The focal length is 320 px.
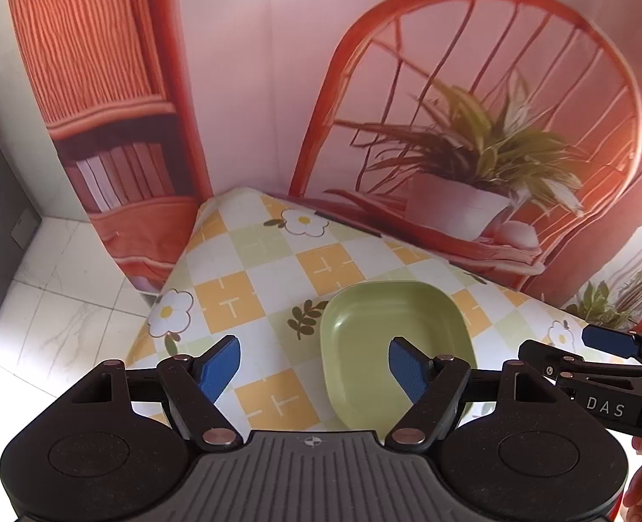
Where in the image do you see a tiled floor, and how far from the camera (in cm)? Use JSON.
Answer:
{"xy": [62, 319], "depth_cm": 73.4}

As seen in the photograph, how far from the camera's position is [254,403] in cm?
24.8

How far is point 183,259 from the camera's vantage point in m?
0.34

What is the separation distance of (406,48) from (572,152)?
23.1cm

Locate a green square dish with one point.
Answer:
[389,336]

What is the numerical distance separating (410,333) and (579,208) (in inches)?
12.27

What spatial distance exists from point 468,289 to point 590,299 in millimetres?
368

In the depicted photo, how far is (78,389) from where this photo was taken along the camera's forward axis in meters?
0.07

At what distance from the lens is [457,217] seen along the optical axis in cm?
40.3

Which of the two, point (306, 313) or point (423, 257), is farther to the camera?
point (423, 257)

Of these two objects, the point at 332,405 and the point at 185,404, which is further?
the point at 332,405

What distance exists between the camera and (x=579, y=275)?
44.0 cm

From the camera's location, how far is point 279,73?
26.7cm

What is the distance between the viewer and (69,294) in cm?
78.6

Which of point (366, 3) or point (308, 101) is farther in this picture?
point (308, 101)

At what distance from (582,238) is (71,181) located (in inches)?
30.67

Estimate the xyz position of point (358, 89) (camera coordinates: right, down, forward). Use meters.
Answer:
(0.036, -0.163, 0.274)

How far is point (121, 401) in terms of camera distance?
63mm

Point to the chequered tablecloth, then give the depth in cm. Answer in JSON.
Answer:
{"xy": [251, 302], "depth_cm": 30.5}

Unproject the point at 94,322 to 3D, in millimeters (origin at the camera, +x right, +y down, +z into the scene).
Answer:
(-660, 177, 755)
